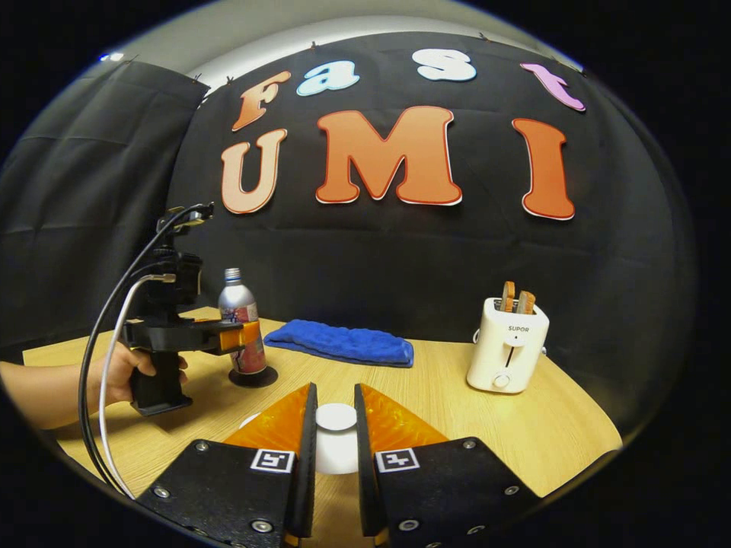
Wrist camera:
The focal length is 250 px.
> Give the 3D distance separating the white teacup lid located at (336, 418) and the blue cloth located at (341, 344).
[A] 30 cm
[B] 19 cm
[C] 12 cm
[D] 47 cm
[D] 47 cm
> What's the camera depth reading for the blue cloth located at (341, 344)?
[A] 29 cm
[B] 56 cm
[B] 56 cm
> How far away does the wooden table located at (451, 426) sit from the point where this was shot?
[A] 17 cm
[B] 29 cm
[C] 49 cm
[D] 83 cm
[B] 29 cm
